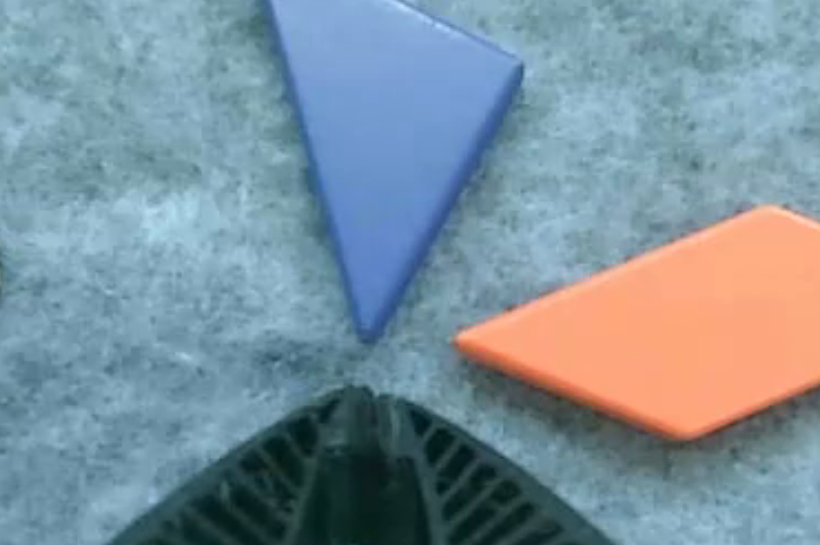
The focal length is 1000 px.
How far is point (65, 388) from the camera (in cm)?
14.4
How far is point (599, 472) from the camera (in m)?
0.139
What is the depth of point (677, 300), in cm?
13.6
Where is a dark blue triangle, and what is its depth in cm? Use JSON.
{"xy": [380, 116], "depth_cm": 14.3}
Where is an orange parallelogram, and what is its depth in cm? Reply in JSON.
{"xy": [725, 315], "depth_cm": 13.5}
